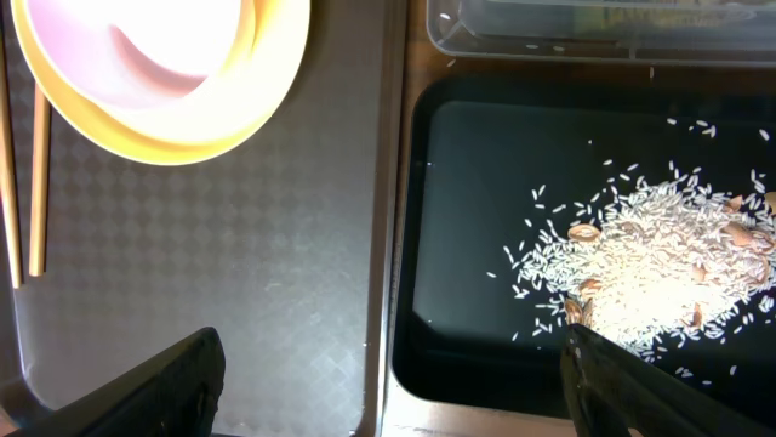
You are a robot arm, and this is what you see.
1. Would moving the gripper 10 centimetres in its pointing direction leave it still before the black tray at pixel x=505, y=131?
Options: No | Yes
Yes
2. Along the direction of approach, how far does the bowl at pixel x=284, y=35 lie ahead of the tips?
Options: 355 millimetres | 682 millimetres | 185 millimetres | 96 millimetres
185 millimetres
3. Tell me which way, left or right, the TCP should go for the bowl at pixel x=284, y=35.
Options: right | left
left
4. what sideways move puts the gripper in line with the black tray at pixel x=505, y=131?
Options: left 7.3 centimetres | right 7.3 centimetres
right 7.3 centimetres
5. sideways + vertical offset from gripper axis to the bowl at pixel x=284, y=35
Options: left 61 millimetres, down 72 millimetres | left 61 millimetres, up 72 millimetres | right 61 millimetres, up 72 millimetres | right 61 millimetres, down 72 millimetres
left 61 millimetres, up 72 millimetres
